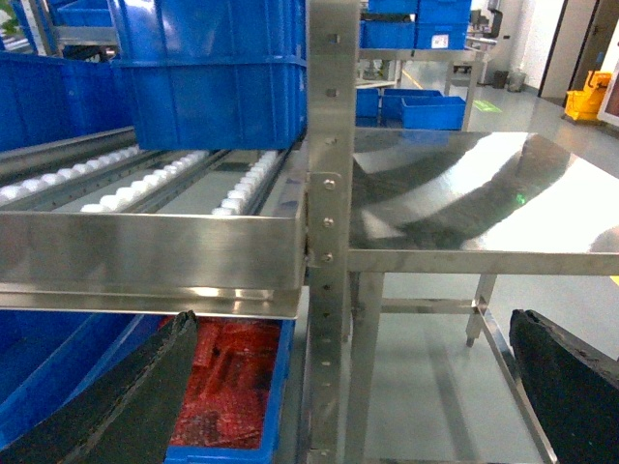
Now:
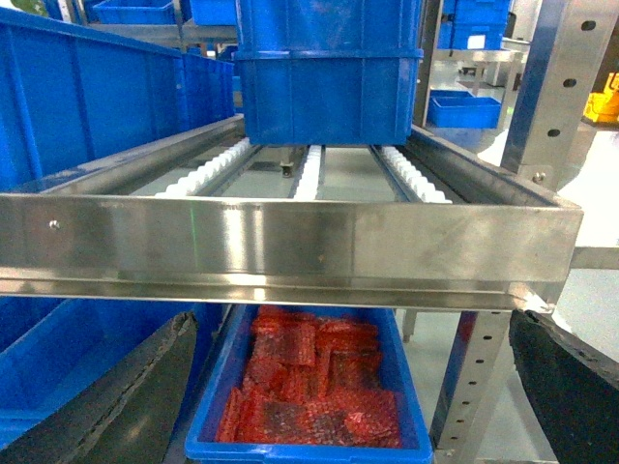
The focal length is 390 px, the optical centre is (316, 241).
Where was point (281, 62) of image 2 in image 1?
[158, 70]
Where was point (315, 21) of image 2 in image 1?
[186, 30]
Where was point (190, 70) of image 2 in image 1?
[82, 76]
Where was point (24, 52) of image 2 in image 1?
out of view
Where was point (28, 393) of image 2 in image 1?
out of view
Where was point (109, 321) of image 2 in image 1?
[27, 324]
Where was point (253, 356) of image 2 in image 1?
hidden
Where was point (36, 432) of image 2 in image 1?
on the gripper
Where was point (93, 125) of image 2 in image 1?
out of view
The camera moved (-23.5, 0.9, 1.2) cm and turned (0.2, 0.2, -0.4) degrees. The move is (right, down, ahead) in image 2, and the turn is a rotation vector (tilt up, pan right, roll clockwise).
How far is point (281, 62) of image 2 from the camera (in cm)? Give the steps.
Match in image 1: (158, 70)
Lens distortion: small
With the camera's turn undone = (158, 70) rotated by (-0.2, -0.2, 0.4) degrees = (158, 70)
Shift in x = 158 − 281 = -123 px
Pixels from centre = 158 − 316 = -158 px
Depth = (focal length × move right − pixels from centre × move ahead) / shift = (390 × (-23.5) − (-158) × 1.2) / (-123) = (-9165 − (-189.6)) / (-123) = -8975.4 / (-123) = 73.0 cm
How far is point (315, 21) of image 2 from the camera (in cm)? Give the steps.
Match in image 1: (186, 30)
Lens distortion: small
With the camera's turn undone = (186, 30) rotated by (-0.2, -0.2, 0.4) degrees = (186, 31)
Shift in x = 186 − 315 = -129 px
Pixels from centre = 186 − 316 = -130 px
Depth = (focal length × move right − pixels from centre × move ahead) / shift = (390 × (-23.5) − (-130) × 1.2) / (-129) = (-9165 − (-156)) / (-129) = -9009 / (-129) = 69.8 cm
